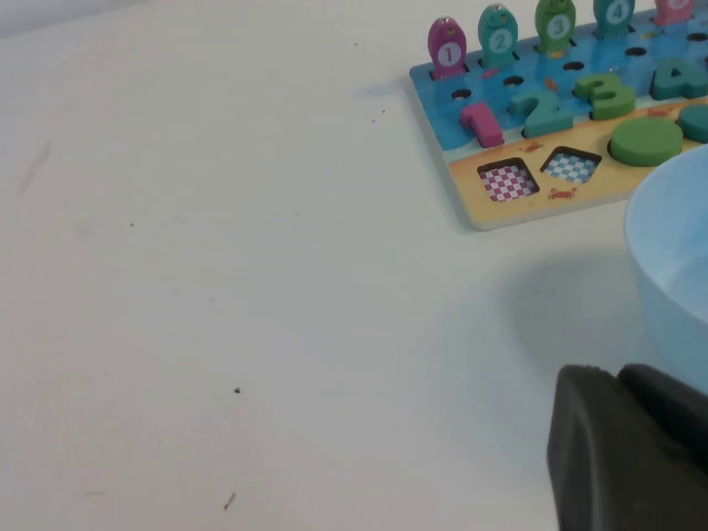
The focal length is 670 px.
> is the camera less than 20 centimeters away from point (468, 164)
no
